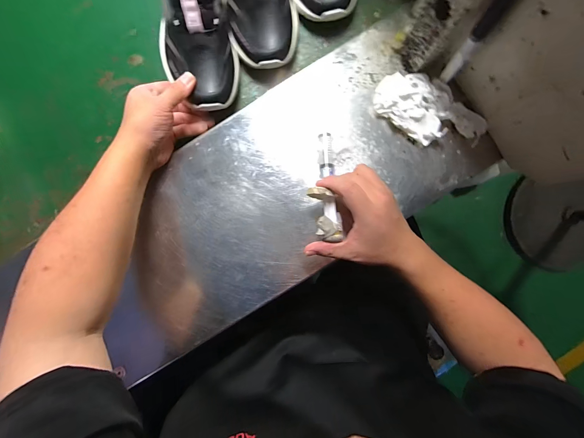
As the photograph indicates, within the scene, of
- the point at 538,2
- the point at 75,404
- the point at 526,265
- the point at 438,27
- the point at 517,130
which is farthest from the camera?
the point at 526,265

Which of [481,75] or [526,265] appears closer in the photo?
[481,75]

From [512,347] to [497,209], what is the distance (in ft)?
2.74

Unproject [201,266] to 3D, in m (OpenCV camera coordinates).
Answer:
(-0.120, 0.062, 0.369)

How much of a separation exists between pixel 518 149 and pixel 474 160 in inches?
1.77

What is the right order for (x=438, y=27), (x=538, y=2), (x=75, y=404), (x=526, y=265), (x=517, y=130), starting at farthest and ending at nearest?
(x=526, y=265) → (x=517, y=130) → (x=438, y=27) → (x=538, y=2) → (x=75, y=404)

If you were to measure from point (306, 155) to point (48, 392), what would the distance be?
0.34 meters

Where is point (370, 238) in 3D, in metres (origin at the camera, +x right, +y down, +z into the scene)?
(0.084, 0.021, 0.306)

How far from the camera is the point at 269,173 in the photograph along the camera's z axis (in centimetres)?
37.0

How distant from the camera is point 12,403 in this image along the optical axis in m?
0.21

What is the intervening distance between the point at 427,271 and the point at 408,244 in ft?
0.13

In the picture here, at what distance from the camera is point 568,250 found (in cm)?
96.1

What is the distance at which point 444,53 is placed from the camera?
0.34 m

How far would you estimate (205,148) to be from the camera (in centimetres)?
37.2

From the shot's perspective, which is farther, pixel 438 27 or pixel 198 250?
pixel 198 250

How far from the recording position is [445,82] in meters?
0.34

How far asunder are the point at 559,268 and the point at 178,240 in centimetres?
126.3

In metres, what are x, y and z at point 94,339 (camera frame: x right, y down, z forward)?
(-0.190, 0.116, 0.268)

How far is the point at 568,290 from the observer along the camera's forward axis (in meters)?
1.01

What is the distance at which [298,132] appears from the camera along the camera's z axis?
1.219ft

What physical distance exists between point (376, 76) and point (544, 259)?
3.494 feet

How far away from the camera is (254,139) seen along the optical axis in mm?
371

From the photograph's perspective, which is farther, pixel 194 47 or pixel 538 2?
pixel 194 47
